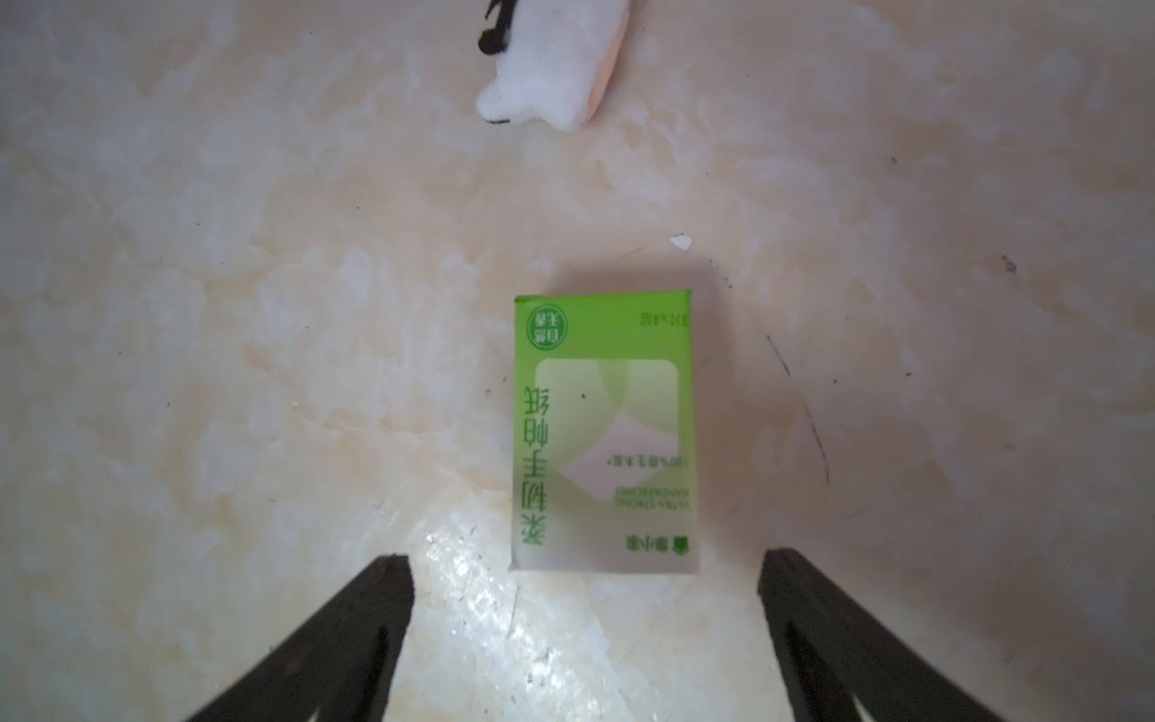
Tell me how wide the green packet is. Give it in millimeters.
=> 50 millimeters
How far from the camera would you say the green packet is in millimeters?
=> 113 millimeters
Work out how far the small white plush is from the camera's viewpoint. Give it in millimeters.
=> 127 millimeters
